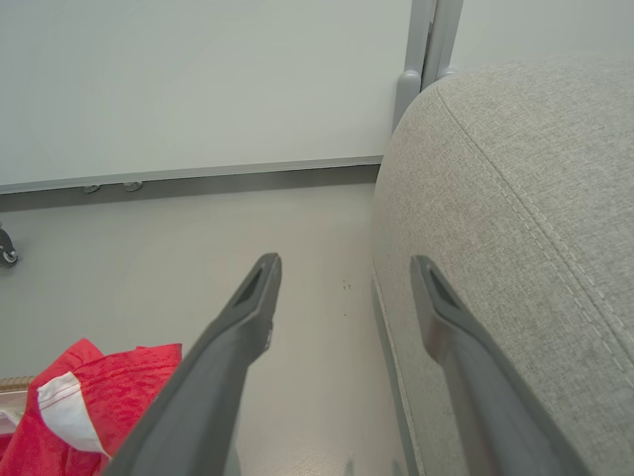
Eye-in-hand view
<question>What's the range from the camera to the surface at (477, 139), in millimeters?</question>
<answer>216 mm from the camera.</answer>
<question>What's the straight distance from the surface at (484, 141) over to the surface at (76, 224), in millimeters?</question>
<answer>I get 763 mm.</answer>
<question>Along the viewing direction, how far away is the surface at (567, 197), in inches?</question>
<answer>Close to 6.3 in.</answer>
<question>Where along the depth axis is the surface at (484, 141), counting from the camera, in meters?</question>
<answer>About 0.212 m from the camera.</answer>
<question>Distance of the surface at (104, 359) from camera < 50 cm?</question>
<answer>yes</answer>
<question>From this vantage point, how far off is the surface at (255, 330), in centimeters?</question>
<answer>8.7 cm from the camera.</answer>
